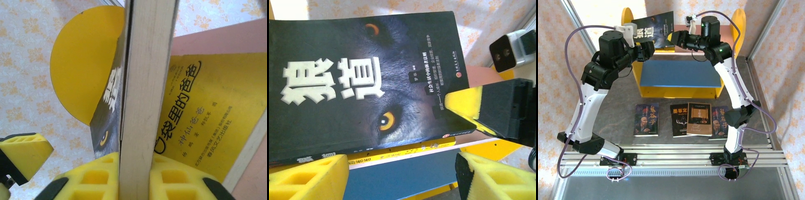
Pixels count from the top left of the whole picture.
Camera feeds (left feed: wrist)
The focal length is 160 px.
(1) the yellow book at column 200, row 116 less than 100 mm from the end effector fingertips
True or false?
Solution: true
